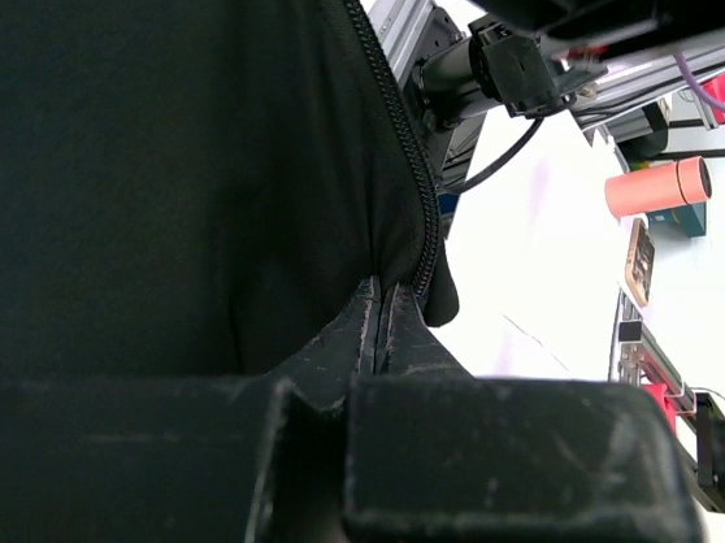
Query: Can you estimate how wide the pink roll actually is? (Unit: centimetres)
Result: 6.3 cm
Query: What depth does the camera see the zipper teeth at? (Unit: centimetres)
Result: 13.8 cm
